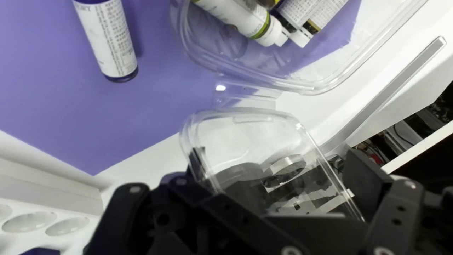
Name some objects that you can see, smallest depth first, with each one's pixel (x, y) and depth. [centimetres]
- white labeled bottle: [104, 23], 14.6 cm
- white labeled bottle: [252, 20], 18.1 cm
- clear plastic container: [361, 27], 29.4 cm

